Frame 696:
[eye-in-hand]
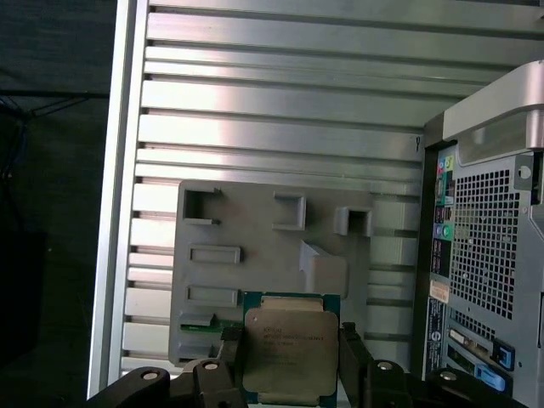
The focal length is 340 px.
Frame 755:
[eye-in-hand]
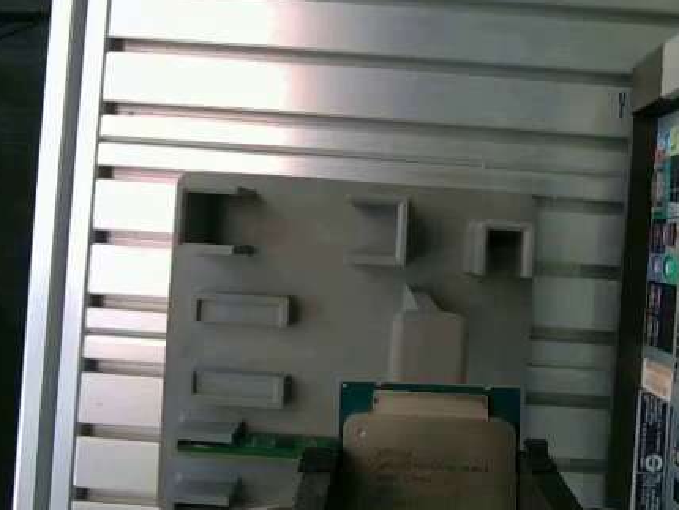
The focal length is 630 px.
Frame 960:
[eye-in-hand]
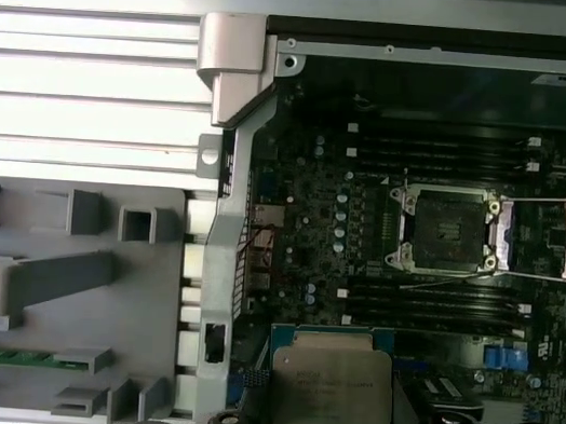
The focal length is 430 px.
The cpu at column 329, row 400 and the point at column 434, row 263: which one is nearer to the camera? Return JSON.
{"result": "cpu at column 329, row 400"}
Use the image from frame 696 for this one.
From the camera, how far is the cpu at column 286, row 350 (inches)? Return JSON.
{"result_in": 6.0}
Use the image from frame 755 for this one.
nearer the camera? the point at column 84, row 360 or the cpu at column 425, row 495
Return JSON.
{"result": "cpu at column 425, row 495"}
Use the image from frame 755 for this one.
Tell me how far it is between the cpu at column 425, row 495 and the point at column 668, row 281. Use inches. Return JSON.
{"result_in": 9.3}
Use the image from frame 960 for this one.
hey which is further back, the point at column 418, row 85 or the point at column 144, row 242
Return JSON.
{"result": "point at column 144, row 242"}
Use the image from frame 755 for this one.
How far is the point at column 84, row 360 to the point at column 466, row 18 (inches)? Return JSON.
{"result_in": 12.5}
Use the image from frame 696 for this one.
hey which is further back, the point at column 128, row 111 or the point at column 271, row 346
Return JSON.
{"result": "point at column 128, row 111"}
